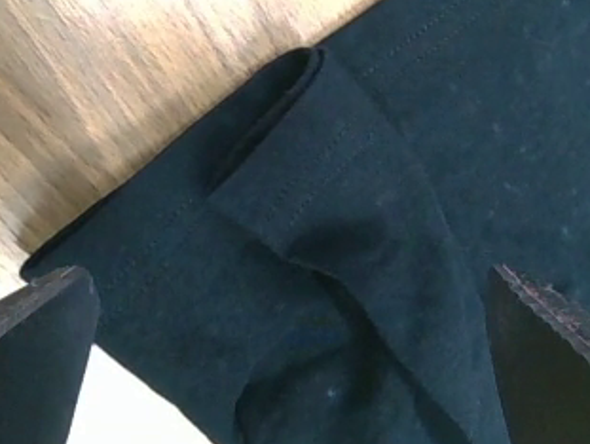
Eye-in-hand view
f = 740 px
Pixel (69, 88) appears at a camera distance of 7 in.
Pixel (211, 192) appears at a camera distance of 7 in.
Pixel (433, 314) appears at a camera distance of 8 in.
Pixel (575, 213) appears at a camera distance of 9 in.
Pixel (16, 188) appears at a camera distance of 7 in.
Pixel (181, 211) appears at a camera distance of 8 in.
